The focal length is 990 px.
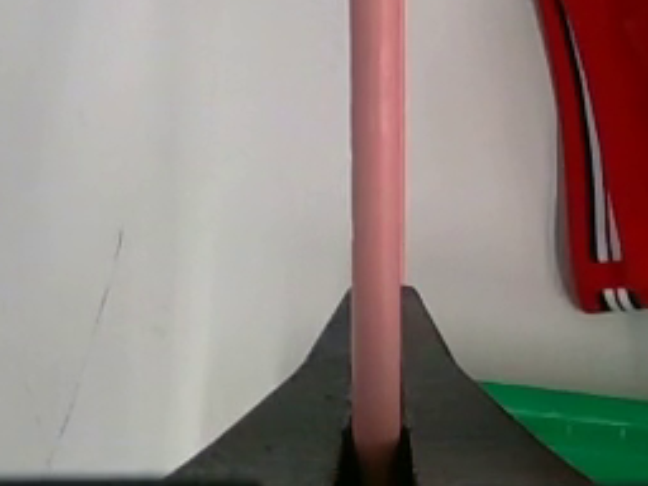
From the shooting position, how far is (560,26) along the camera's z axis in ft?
1.561

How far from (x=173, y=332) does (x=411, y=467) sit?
1.061 feet

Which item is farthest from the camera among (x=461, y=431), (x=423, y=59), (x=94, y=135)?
(x=423, y=59)

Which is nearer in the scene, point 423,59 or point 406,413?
point 406,413

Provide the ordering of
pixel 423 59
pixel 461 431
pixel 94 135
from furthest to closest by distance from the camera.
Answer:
pixel 423 59, pixel 94 135, pixel 461 431

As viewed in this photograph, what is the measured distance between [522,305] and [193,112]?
0.169 m

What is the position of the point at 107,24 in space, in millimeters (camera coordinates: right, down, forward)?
(-92, -94, 425)

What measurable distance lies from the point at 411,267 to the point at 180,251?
100 millimetres

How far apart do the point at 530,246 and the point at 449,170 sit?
52 mm

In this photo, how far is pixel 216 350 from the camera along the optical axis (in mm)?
403

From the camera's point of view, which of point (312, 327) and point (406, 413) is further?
point (312, 327)

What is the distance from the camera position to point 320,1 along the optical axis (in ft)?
1.495

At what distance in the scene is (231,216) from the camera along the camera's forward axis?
0.419 metres

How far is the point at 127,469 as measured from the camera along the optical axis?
38.3cm

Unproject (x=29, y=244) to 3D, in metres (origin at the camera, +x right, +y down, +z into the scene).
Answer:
(-0.114, 0.000, 0.394)

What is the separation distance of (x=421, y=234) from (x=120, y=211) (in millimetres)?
130

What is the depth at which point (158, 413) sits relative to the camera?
0.391m

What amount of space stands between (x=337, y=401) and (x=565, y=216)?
38.1 centimetres

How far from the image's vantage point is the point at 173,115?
42.3cm

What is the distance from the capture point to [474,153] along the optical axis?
0.458 meters

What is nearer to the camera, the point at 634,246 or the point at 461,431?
the point at 461,431

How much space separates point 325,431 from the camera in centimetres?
9.2

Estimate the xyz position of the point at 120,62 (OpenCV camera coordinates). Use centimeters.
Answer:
(-8.6, -7.7, 42.2)
